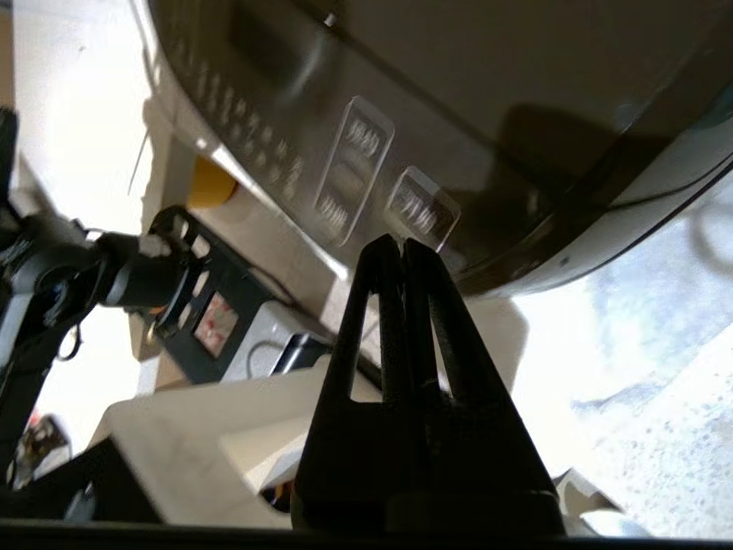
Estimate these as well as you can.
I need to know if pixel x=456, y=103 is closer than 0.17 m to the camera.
Yes
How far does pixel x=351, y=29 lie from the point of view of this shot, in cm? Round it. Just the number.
13
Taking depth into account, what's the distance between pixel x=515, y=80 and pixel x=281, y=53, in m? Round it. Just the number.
0.08
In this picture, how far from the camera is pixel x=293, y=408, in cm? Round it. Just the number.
33
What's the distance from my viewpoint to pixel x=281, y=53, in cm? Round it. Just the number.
16
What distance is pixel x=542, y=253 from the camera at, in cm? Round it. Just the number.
12
